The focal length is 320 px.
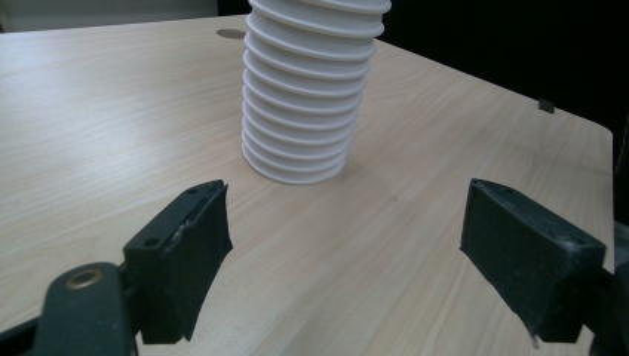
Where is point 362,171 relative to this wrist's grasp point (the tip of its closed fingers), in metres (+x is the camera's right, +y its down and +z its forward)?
(0.031, -0.013, 0.158)

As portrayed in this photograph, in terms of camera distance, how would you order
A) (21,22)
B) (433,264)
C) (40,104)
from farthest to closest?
(21,22)
(40,104)
(433,264)

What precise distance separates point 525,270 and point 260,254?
0.471 feet

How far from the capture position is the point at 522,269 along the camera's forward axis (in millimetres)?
73

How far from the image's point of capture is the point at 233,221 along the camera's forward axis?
0.20 meters

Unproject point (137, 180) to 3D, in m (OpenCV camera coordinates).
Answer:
(-0.121, 0.001, 0.219)

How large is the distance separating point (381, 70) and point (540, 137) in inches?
8.85

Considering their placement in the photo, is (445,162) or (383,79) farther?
(383,79)

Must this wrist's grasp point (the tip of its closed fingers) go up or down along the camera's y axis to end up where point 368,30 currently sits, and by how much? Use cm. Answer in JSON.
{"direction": "up", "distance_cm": 9.4}

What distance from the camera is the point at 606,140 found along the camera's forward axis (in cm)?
41.8

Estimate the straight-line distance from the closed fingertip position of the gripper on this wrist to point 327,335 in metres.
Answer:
0.08

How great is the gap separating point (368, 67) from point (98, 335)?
205 mm

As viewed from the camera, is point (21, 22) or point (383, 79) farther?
point (21, 22)

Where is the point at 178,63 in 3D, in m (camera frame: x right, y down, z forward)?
(-0.160, -0.136, 0.377)

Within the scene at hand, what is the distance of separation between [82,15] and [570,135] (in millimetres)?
1572

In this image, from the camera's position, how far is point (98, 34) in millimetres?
403

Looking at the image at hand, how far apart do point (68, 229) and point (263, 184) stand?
118 millimetres

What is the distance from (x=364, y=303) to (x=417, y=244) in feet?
0.21

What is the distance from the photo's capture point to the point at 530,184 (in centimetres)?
29.9

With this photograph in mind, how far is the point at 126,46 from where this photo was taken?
0.39 m

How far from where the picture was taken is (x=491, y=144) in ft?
1.14

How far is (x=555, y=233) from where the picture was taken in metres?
0.07

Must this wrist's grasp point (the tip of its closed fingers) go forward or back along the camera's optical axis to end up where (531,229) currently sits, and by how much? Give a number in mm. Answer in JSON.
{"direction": "back", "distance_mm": 43}

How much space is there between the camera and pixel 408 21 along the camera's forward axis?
30.03 inches

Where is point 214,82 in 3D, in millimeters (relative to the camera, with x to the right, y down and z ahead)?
(-111, -106, 355)

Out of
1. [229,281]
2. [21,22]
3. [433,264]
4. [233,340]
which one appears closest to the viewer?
[233,340]

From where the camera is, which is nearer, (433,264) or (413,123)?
(433,264)
